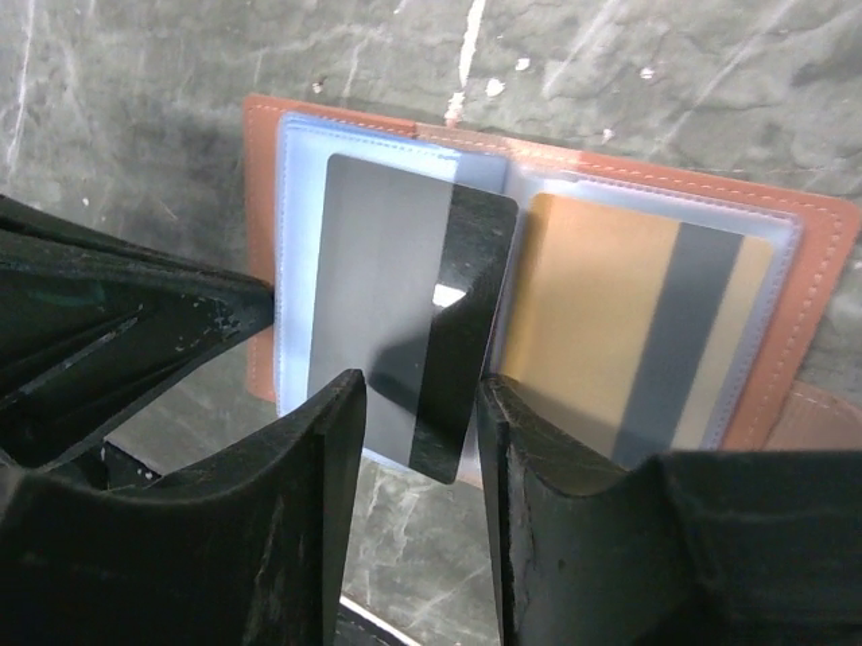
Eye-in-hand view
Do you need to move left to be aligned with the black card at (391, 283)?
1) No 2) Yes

2) Yes

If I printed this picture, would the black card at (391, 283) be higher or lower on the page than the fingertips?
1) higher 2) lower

1) higher

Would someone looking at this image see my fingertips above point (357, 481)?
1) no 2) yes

2) yes

